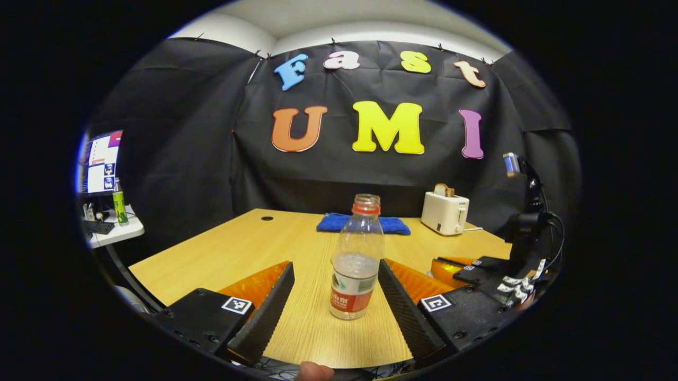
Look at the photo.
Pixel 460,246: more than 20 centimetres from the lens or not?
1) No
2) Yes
2

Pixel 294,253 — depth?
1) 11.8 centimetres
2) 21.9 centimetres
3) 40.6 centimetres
3

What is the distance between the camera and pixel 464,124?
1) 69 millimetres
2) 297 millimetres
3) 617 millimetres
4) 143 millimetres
3

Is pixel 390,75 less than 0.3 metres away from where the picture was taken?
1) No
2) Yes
1

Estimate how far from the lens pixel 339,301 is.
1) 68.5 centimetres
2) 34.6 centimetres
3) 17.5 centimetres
3

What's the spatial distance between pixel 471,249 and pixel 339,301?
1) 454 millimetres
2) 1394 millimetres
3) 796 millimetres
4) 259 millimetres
1

